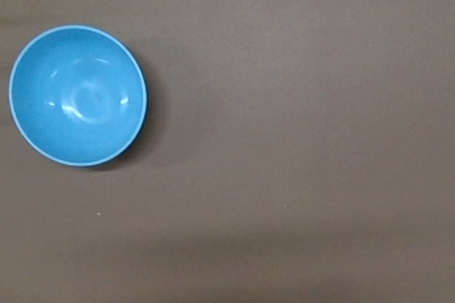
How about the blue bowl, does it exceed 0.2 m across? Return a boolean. False
